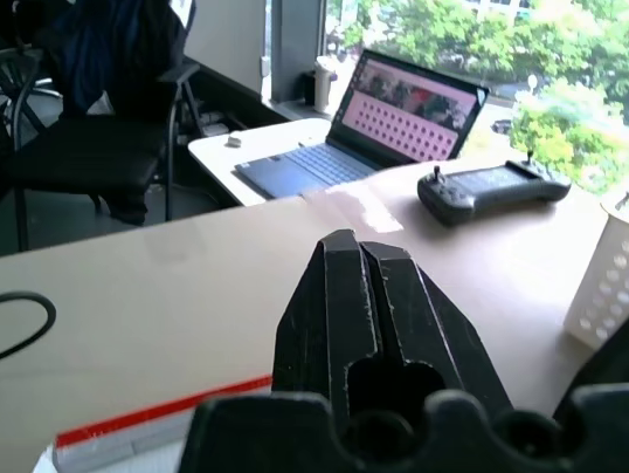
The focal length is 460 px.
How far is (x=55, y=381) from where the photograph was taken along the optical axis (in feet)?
1.051

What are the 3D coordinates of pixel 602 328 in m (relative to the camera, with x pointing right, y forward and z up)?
(0.218, 0.341, -0.069)

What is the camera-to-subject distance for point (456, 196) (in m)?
0.517

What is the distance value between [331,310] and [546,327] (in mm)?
393

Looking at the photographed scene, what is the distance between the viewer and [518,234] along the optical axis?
529 millimetres

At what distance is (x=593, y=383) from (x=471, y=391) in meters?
0.281

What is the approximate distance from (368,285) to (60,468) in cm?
27.0

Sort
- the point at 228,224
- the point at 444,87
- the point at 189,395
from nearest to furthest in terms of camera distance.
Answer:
the point at 189,395, the point at 228,224, the point at 444,87

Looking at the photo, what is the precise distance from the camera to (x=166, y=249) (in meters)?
0.451

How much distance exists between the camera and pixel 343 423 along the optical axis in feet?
0.215

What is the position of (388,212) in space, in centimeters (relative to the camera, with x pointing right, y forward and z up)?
(8.9, 55.2, 2.9)

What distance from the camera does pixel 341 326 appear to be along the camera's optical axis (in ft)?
0.226

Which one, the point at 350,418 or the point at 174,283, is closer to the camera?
the point at 350,418

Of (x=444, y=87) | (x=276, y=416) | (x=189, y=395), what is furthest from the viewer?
(x=444, y=87)

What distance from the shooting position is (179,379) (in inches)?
12.76

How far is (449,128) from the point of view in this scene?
2.644ft

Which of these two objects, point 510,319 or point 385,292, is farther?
point 510,319

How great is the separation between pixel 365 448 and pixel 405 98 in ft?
2.815

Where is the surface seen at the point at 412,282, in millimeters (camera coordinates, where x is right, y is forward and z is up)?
(17, 78, -8)

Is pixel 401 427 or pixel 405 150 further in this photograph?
pixel 405 150

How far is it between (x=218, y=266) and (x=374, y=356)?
1.265 feet

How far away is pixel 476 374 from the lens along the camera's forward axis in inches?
2.55
